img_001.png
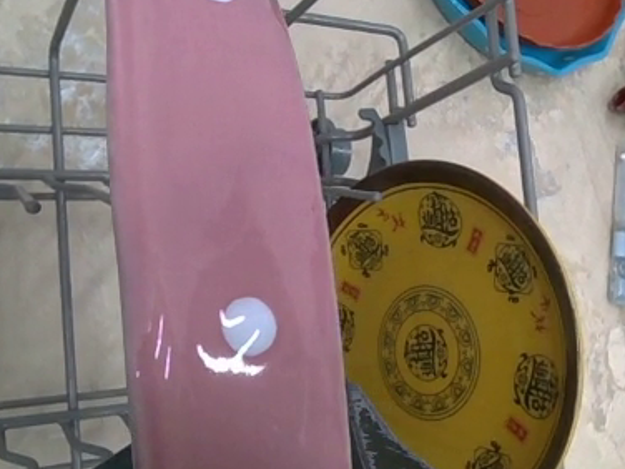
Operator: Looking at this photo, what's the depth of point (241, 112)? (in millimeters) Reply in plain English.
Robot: The estimated depth of point (241, 112) from the camera is 88 mm.
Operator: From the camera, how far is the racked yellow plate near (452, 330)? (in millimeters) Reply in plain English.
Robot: The estimated depth of the racked yellow plate near (452, 330) from the camera is 282 mm.
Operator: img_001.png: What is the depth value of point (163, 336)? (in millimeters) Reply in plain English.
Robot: The camera is separated from point (163, 336) by 74 mm.
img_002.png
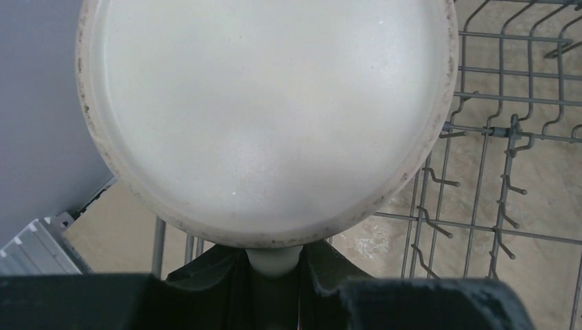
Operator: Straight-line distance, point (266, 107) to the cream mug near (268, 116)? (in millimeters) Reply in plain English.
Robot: As the crow flies, point (266, 107) to the cream mug near (268, 116) is 2 mm.
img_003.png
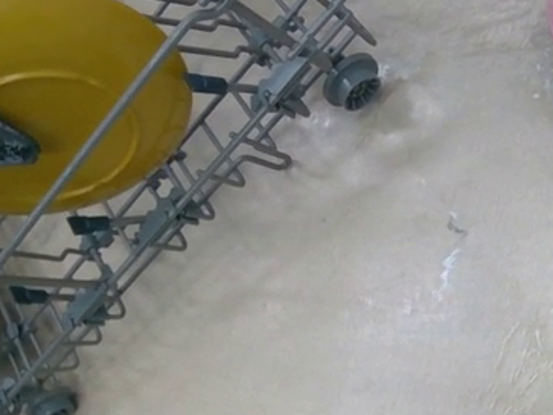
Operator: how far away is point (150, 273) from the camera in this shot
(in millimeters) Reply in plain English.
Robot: The camera is separated from point (150, 273) by 493 mm.
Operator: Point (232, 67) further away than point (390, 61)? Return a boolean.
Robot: True
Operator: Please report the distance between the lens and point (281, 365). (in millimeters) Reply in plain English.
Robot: From the lens, point (281, 365) is about 423 mm away.
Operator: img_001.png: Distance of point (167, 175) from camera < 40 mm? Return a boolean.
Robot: False
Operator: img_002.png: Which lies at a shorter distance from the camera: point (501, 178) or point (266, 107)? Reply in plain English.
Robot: Of point (501, 178) and point (266, 107), the camera is closer to point (266, 107).
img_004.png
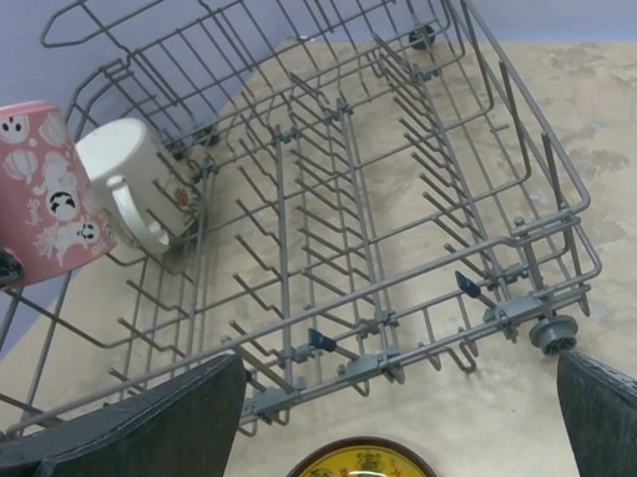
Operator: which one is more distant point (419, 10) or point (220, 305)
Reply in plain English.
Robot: From the camera's viewpoint, the farther of point (419, 10) and point (220, 305) is point (419, 10).
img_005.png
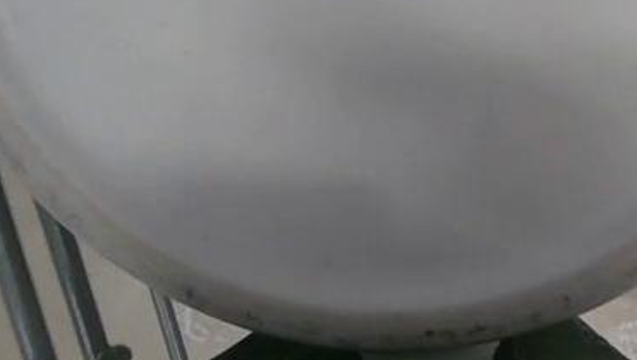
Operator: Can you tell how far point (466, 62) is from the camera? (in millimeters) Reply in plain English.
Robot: From the viewpoint of this photo, point (466, 62) is 75 mm away.
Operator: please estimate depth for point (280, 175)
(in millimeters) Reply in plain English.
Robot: The range from the camera to point (280, 175) is 83 mm.
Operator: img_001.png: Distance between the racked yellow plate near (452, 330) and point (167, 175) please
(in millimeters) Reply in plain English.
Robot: From the racked yellow plate near (452, 330) to point (167, 175) it is 219 mm.
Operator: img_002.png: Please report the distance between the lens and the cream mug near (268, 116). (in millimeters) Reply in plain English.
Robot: The image puts the cream mug near (268, 116) at a depth of 72 mm.
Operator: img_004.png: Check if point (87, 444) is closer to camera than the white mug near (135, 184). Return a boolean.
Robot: True
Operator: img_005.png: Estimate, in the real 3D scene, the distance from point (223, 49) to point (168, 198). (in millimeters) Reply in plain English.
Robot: Point (168, 198) lies at a distance from point (223, 49) of about 17 mm.
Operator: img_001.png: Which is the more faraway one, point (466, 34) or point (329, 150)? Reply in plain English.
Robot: Looking at point (466, 34) and point (329, 150), the one further back is point (466, 34).
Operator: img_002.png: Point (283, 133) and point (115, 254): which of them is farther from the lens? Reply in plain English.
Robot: Between point (115, 254) and point (283, 133), the one that lies farther from the camera is point (115, 254).
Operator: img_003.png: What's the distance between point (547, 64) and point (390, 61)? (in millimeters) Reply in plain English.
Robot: The actual distance between point (547, 64) and point (390, 61) is close to 95 mm.
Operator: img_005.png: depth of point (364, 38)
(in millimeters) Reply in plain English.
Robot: The camera is separated from point (364, 38) by 77 mm.
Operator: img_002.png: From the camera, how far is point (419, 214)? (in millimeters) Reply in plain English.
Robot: The distance from the camera to point (419, 214) is 359 mm.
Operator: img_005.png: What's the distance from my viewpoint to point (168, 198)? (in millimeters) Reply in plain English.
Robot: Relative to the camera, point (168, 198) sits at a depth of 86 mm.
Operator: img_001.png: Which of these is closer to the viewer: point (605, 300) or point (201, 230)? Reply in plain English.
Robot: Depth-wise, of point (605, 300) and point (201, 230), the nearer is point (201, 230).
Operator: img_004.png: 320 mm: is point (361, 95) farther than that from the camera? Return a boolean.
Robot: True
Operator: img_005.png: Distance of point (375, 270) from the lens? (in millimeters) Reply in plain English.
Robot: The distance between the lens and point (375, 270) is 82 mm.
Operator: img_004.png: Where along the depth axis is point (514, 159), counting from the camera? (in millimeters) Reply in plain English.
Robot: The distance from the camera to point (514, 159) is 528 mm.
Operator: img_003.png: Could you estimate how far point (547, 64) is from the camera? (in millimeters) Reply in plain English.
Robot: Along the camera's viewing axis, point (547, 64) is 361 mm out.
